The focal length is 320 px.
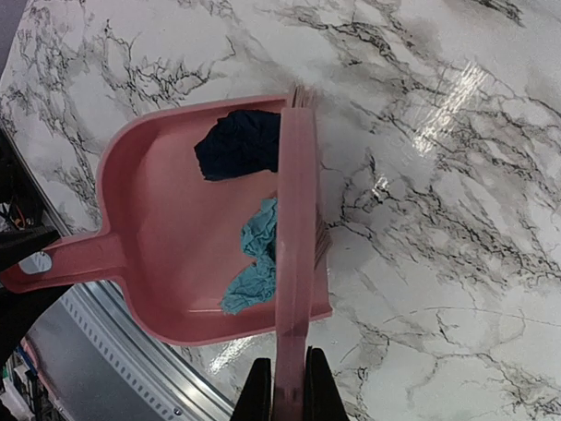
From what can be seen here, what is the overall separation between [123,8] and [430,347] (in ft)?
1.248

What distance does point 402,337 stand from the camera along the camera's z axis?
198 millimetres

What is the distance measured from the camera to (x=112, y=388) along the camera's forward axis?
0.361m

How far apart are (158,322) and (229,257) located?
62mm

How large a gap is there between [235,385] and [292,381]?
22.4 cm

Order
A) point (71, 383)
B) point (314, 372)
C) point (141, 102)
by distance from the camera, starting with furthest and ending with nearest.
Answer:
point (71, 383), point (141, 102), point (314, 372)

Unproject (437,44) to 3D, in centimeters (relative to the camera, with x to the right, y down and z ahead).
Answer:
(9.4, -9.8, 15.6)

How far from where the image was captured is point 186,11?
0.208 m

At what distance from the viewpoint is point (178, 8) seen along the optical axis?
21.0cm

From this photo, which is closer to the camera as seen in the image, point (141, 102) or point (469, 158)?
point (469, 158)

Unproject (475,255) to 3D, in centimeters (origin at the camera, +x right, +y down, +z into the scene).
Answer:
(12.1, 2.8, 17.1)

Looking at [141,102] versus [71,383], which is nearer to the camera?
[141,102]

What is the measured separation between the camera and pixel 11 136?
1.133ft

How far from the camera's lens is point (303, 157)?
86 mm

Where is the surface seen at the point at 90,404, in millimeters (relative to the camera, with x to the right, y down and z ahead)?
(-329, 341, 415)

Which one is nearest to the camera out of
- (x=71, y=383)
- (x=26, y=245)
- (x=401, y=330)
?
(x=26, y=245)

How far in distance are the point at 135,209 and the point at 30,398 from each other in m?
0.826

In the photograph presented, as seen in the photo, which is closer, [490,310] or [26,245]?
[26,245]

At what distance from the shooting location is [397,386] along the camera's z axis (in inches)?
8.09

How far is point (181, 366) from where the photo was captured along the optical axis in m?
0.287

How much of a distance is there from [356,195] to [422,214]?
4.2 cm

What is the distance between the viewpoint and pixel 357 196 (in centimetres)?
19.2

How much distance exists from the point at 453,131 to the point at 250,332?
17.4cm
